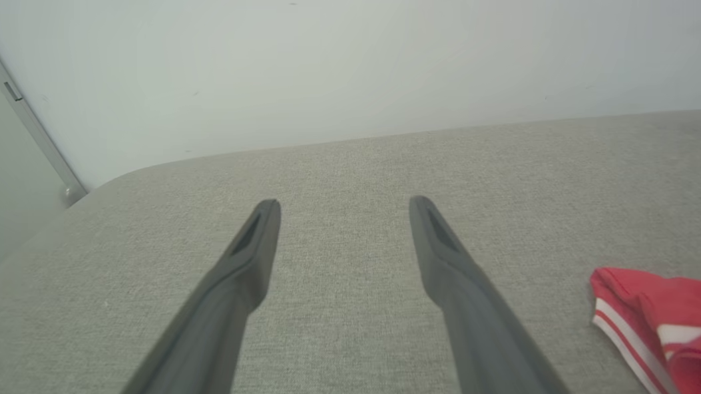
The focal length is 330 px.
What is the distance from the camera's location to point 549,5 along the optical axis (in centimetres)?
47.0

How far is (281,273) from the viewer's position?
0.780ft

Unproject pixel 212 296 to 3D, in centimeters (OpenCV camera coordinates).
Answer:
(-3.0, 2.2, 7.2)

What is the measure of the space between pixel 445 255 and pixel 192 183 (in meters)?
0.370

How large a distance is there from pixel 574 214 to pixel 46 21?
0.828 m

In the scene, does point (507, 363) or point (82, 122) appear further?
point (82, 122)

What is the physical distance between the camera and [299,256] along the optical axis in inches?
9.77

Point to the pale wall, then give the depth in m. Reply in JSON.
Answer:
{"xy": [362, 41], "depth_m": 0.523}

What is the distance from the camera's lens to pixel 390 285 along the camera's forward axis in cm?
21.5

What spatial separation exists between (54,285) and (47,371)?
0.311ft

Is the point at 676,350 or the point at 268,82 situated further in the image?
the point at 268,82

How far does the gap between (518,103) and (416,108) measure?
0.182 metres

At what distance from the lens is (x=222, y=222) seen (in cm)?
30.2

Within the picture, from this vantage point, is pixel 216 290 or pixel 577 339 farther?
pixel 577 339

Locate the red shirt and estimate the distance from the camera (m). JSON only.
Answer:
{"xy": [668, 326], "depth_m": 0.140}

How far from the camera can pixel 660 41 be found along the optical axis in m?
0.483

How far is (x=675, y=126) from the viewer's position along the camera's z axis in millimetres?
331

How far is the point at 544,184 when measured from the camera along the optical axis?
0.276m

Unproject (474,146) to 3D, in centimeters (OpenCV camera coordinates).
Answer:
(14.1, -5.7, 35.9)
